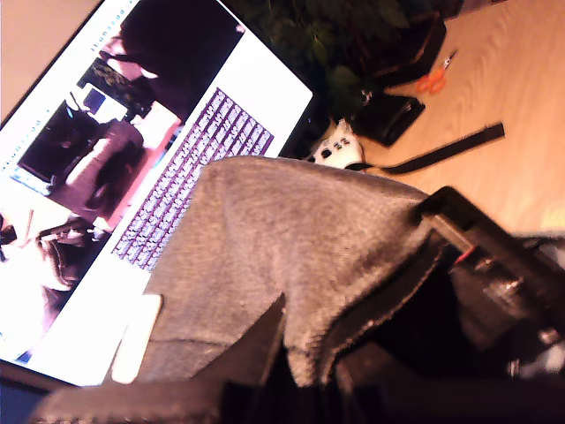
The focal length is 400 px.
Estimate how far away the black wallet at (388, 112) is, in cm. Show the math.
True size: about 8.6 cm
Endpoints: (368, 137), (402, 96)
Size in the image = sqrt((402 - 368)^2 + (137 - 96)^2) = 53 px
Distance = focal length * true size / size in the image = 400 * 8.6 / 53 = 64.9 cm
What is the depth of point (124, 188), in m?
0.518
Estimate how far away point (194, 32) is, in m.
0.553
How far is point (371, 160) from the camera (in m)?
0.674
